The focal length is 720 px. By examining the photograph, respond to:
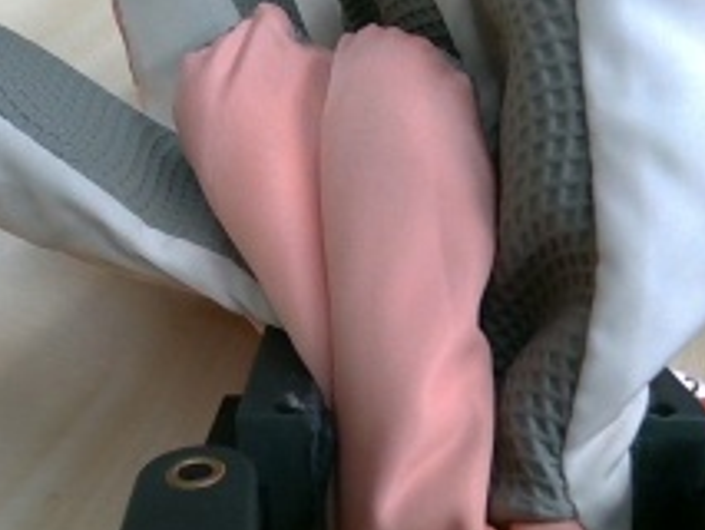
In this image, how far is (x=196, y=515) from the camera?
6.3 cm

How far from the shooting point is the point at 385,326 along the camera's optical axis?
0.07 meters

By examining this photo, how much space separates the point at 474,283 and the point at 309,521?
31 mm

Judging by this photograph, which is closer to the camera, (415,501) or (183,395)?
(415,501)

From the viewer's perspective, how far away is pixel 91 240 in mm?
82

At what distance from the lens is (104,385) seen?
13.7cm

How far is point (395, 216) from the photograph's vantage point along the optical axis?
0.07 meters

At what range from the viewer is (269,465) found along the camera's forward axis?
74mm

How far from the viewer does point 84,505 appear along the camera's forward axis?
126 mm

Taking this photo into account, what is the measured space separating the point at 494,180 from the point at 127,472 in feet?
0.30

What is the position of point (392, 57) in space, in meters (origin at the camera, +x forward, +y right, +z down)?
(0.076, 0.004, -0.021)

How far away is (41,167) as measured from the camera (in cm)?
7.9

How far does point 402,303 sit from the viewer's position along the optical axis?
73 millimetres

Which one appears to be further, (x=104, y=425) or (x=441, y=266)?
(x=104, y=425)

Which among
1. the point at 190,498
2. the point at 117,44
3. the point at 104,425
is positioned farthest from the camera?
the point at 117,44

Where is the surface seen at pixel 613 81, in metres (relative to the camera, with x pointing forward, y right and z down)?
(0.062, 0.023, -0.016)

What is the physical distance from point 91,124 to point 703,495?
78mm

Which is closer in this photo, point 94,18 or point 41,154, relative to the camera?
point 41,154

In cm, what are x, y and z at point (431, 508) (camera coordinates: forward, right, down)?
(6.9, 0.8, 2.4)

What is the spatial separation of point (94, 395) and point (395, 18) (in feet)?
0.30

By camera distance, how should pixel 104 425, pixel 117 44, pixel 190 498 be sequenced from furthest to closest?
1. pixel 117 44
2. pixel 104 425
3. pixel 190 498

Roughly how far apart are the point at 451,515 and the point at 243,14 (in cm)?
6.5

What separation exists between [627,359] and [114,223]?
5.6 centimetres
